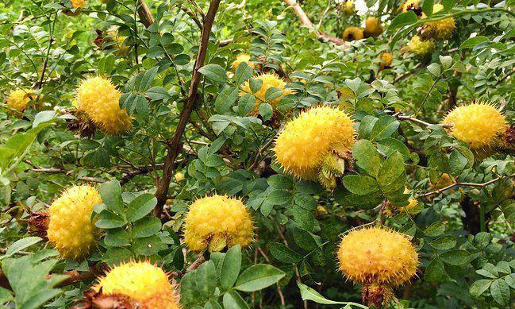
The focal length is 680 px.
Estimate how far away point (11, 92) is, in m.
0.498
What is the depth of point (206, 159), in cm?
38.9
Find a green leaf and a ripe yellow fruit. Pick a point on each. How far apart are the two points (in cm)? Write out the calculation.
Green leaf: at (258, 277), depth ≈ 29.5 cm
Ripe yellow fruit: at (377, 256), depth ≈ 33.4 cm
Difference in the image plane ≈ 5.9 cm
Depth difference = 33.4 − 29.5 = 3.9 cm
Straight-line distance = √(difference in the image plane² + depth difference²) = √(5.9² + 3.9²) = 7.1 cm
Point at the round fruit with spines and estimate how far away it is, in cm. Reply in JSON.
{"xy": [217, 224], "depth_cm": 35.6}
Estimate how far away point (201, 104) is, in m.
0.423
